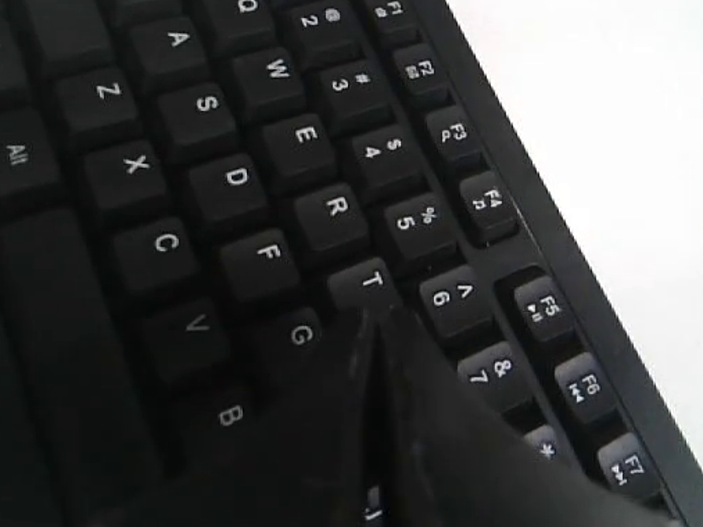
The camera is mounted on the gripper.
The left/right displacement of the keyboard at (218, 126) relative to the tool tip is 35 millimetres left.
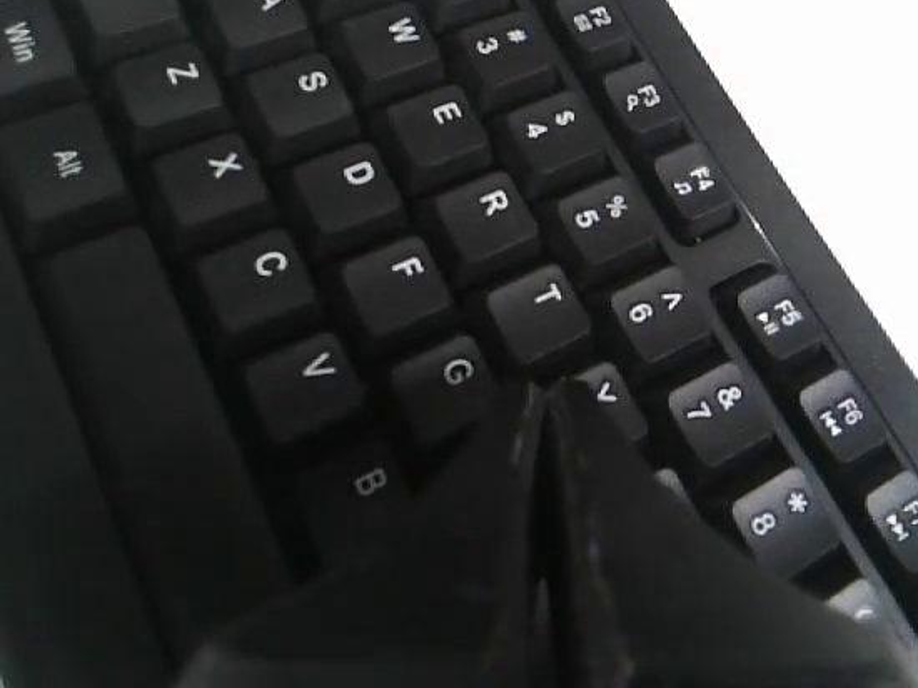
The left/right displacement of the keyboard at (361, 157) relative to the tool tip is 31 millimetres left.
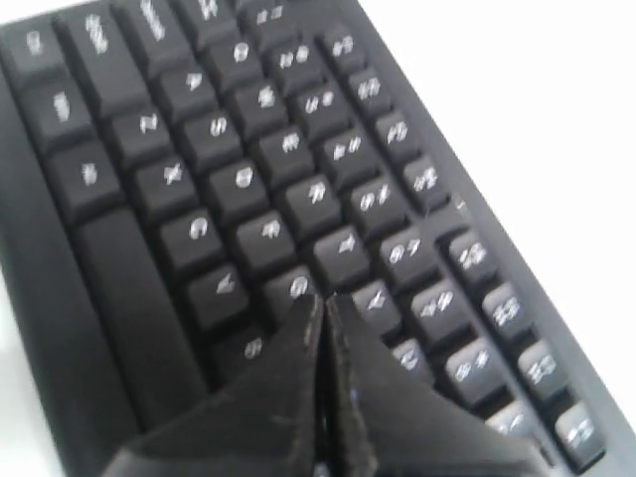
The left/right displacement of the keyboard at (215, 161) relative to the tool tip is 33 millimetres left.
